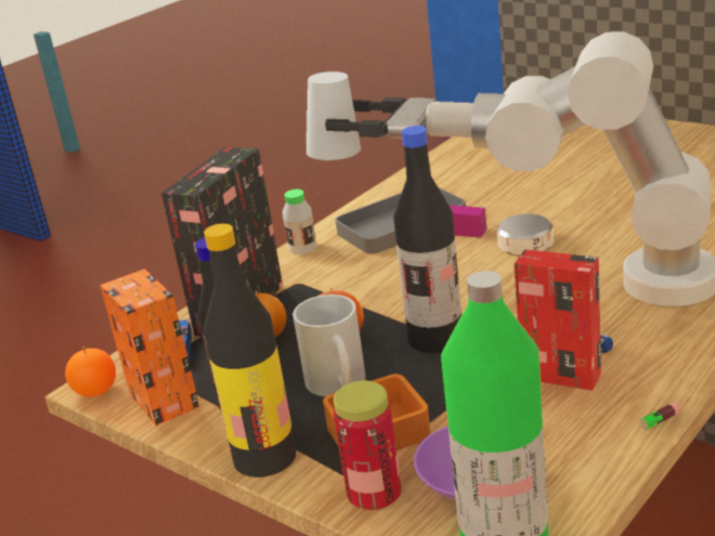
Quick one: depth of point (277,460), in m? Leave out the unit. 1.21
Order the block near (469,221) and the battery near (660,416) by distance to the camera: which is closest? battery
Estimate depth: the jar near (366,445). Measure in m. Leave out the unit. 1.10
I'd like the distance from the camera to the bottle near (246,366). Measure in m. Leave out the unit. 1.15
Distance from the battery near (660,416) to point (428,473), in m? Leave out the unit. 0.28
